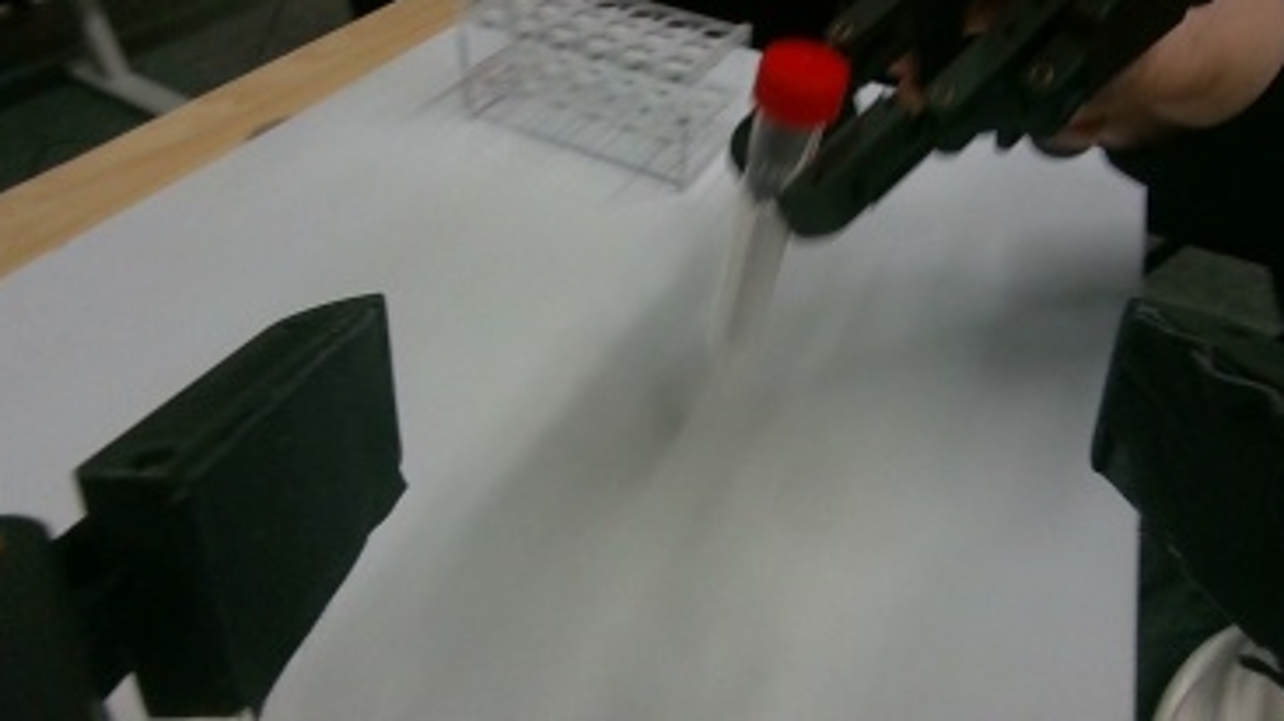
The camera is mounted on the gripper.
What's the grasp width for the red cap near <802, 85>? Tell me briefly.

2.0 centimeters or so.

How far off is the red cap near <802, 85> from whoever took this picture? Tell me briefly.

Close to 17.1 centimeters.

